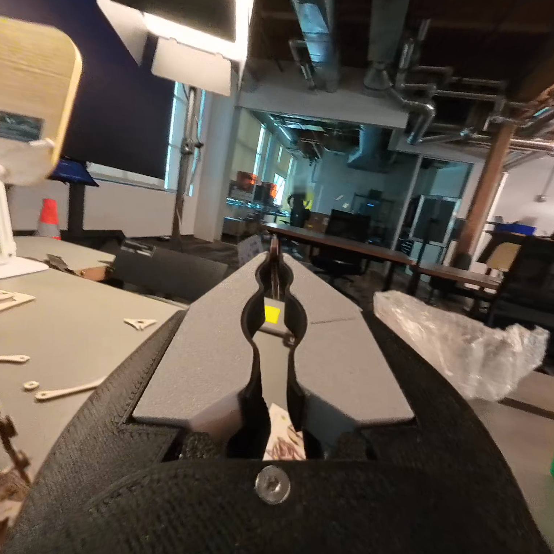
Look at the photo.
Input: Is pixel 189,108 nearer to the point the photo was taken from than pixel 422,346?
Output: no
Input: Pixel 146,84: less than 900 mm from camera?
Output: no
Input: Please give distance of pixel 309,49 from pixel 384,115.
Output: 1593 mm
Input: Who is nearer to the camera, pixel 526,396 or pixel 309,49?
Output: pixel 526,396
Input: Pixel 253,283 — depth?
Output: 110 mm
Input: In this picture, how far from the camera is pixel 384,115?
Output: 4531 mm
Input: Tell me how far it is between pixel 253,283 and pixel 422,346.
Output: 328 mm
